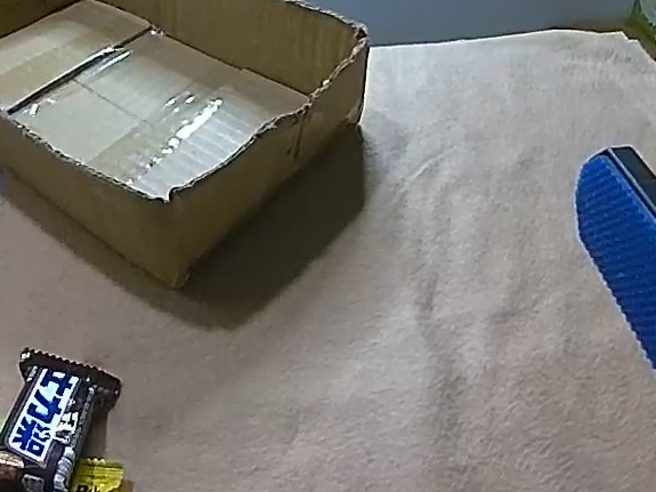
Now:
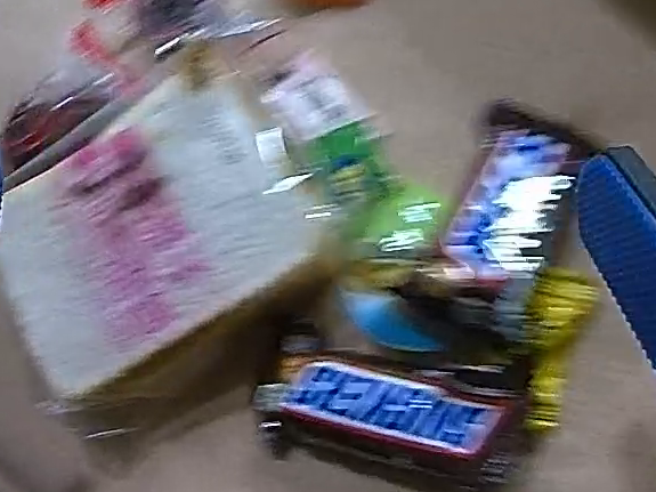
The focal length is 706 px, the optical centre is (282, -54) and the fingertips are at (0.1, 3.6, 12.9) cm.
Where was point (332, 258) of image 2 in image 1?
out of view
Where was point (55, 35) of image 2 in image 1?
out of view
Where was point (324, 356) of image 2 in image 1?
out of view
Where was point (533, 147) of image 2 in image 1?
[63, 379]
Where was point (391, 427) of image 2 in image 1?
out of view
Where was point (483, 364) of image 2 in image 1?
out of view
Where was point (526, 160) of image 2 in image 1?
[59, 387]
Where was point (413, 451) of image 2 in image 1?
out of view
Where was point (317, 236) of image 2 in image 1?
out of view
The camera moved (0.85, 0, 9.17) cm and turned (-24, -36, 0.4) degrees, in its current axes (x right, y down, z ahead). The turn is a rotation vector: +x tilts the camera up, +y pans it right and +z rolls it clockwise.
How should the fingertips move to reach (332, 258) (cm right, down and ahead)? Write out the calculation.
Match in image 1: out of view, so can't triangulate
Depth by eye ≈ 18.2 cm
Right of the camera ≈ 1.4 cm
Down from the camera ≈ 8.7 cm
Offset = (right, down, depth) − fingertips = (1.4, 8.7, 18.2) − (0.1, 3.6, 12.9) = (1.3, 5.1, 5.3) cm
Between the fingers? no
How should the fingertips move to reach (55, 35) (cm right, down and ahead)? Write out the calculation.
Match in image 1: out of view, so can't triangulate
Depth by eye ≈ 32.8 cm
Right of the camera ≈ -11.0 cm
Down from the camera ≈ 4.3 cm
Offset = (right, down, depth) − fingertips = (-11.0, 4.3, 32.8) − (0.1, 3.6, 12.9) = (-11.1, 0.7, 19.9) cm
Between the fingers? no
